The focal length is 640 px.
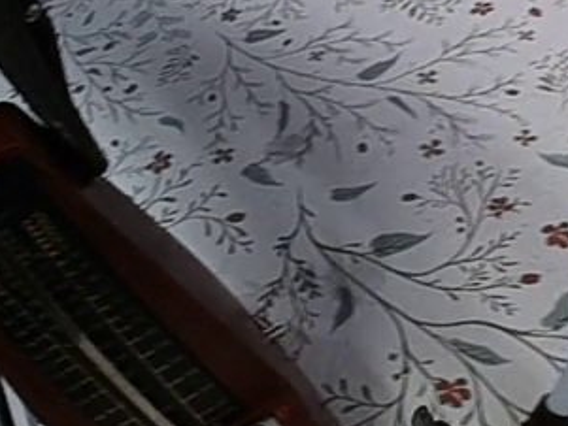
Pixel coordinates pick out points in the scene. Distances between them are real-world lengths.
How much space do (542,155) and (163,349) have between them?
0.24 metres

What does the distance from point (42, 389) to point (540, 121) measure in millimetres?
299

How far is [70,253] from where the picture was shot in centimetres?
15.4

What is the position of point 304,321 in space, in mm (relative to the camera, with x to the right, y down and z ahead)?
(11, 54, 318)

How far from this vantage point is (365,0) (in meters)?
0.47

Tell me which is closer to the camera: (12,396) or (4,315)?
(4,315)

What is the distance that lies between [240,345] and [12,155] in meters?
0.10

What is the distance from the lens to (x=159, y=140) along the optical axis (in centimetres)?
43.9

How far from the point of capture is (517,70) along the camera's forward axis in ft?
1.25

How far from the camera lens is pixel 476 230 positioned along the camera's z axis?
320 mm

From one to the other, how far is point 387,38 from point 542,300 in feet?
0.75

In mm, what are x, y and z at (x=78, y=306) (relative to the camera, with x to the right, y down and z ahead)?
(-53, 25, 162)

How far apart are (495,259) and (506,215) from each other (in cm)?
2.7

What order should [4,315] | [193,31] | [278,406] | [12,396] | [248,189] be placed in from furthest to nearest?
1. [193,31]
2. [248,189]
3. [12,396]
4. [278,406]
5. [4,315]

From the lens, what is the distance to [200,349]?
0.19 metres

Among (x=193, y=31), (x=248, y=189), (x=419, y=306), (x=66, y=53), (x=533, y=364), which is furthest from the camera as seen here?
(x=66, y=53)

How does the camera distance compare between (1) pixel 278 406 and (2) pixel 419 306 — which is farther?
(2) pixel 419 306

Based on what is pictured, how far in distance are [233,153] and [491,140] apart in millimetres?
161

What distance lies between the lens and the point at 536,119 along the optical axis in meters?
0.35

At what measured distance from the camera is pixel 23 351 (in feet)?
0.53

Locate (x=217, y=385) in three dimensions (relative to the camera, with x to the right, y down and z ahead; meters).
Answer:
(-0.021, 0.056, 0.203)

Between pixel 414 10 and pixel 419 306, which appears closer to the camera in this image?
pixel 419 306

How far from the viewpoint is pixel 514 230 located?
0.31 meters
